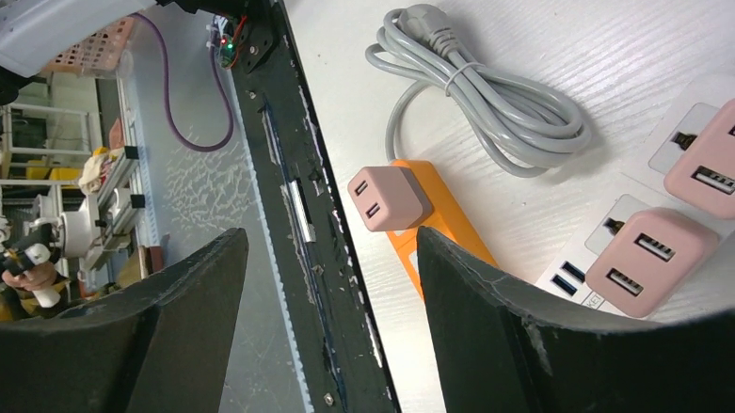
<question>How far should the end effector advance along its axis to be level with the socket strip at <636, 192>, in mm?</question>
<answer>42 mm.</answer>
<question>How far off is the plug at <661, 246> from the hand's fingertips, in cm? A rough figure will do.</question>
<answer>13 cm.</answer>
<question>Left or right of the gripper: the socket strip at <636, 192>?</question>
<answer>Right.</answer>
